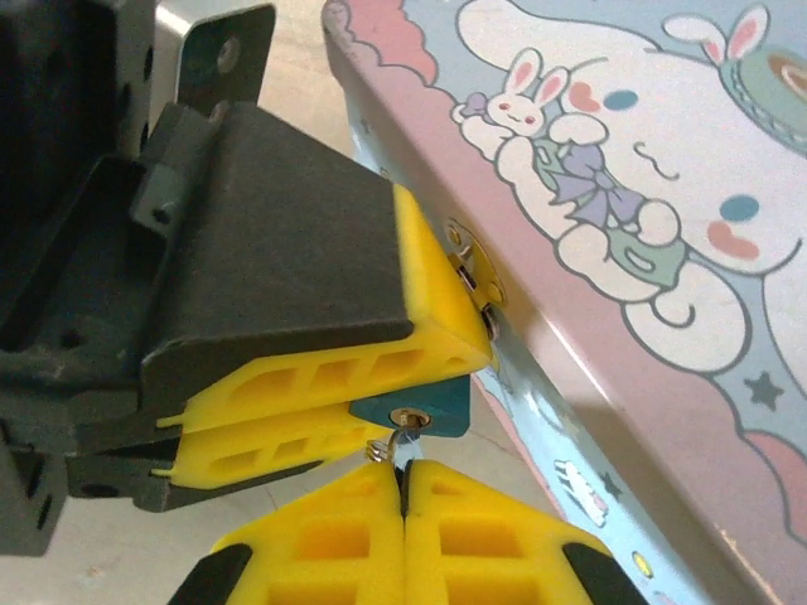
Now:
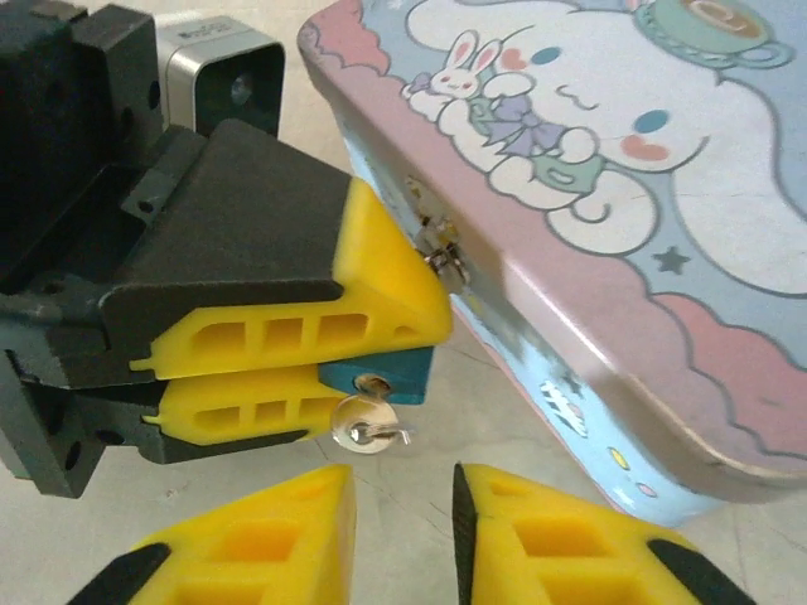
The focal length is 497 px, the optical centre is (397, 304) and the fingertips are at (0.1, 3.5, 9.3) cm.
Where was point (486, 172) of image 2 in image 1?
[553, 239]
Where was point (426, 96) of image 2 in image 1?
[482, 124]
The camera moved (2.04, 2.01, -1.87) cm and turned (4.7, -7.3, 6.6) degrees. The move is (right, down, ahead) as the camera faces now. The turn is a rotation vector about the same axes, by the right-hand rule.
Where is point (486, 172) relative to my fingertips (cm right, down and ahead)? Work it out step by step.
Match in image 1: (553, 239)
Lens distortion: small
Without the rotation = (553, 239) rotated by (-4.7, 7.3, -6.6) degrees = (617, 256)
Shift in x = 617 - 486 = 131 px
Pixels from centre = 617 - 397 = 220 px
Depth = (focal length × move right - pixels from centre × move ahead) / shift = (497 × 2.04 - 220 × (-1.87)) / 131 = (1013.88 - (-411.4)) / 131 = 1425.28 / 131 = 10.9 cm
Right of the camera = (x - centre x) × depth / focal length = (486 - 397) × 10.9 / 497 = 2.0 cm
Down from the camera = (y - centre y) × depth / focal length = (172 - 304) × 10.9 / 497 = -2.9 cm
Offset = (right, down, depth) - fingertips = (2.0, -2.9, 10.9) - (0.1, 3.5, 9.3) = (1.9, -6.4, 1.6) cm
Would the fingertips close on that exact spot? no
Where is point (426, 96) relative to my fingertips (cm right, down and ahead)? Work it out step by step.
Match in image 1: (482, 124)
Lens distortion: small
Without the rotation = (482, 124) rotated by (-4.7, 7.3, -6.6) degrees = (526, 152)
Shift in x = 526 - 426 = 100 px
Pixels from centre = 526 - 397 = 129 px
Depth = (focal length × move right - pixels from centre × move ahead) / shift = (497 × 2.04 - 129 × (-1.87)) / 100 = (1013.88 - (-241.23)) / 100 = 1255.11 / 100 = 12.6 cm
Right of the camera = (x - centre x) × depth / focal length = (426 - 397) × 12.6 / 497 = 0.7 cm
Down from the camera = (y - centre y) × depth / focal length = (96 - 304) × 12.6 / 497 = -5.3 cm
Offset = (right, down, depth) - fingertips = (0.7, -5.3, 12.6) - (0.1, 3.5, 9.3) = (0.6, -8.8, 3.3) cm
Would the fingertips close on that exact spot? no
